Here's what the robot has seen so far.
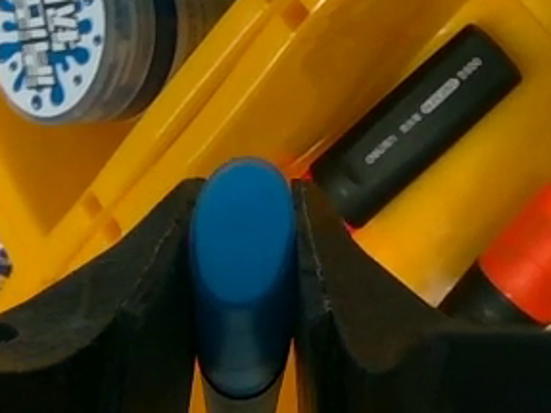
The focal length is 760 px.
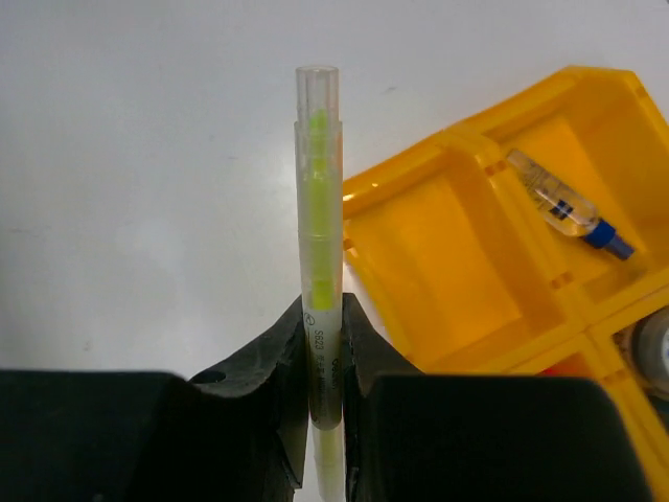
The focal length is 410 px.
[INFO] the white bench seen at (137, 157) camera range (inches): 15.0
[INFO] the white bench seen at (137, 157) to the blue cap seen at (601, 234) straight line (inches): 16.1
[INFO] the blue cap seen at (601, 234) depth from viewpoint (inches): 12.8
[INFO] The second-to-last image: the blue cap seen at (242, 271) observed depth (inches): 4.6
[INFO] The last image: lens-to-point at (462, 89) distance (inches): 14.6
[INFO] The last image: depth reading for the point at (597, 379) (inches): 10.5
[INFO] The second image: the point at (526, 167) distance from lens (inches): 13.0
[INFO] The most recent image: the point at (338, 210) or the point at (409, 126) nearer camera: point at (338, 210)
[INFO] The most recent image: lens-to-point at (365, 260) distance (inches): 14.0
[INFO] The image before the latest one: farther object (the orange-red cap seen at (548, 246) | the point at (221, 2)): point at (221, 2)
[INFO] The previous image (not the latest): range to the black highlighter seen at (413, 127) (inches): 9.1
